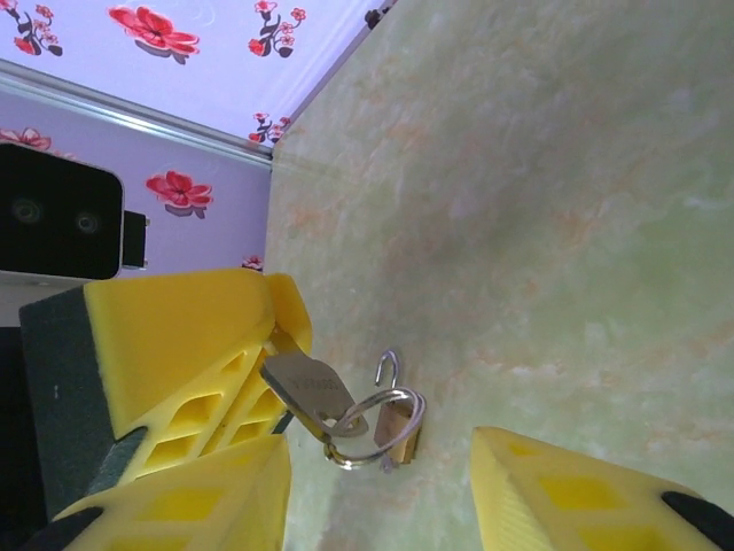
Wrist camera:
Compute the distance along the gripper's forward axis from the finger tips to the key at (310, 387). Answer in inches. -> approx. 0.7 inches
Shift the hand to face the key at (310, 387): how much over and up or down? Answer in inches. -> left by 0.6 inches, then up by 0.1 inches
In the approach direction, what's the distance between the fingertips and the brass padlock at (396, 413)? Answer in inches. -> approx. 9.0 inches
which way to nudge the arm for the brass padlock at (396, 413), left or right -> right
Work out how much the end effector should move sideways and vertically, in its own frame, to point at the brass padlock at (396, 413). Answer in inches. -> right by 0.8 inches, then down by 7.7 inches
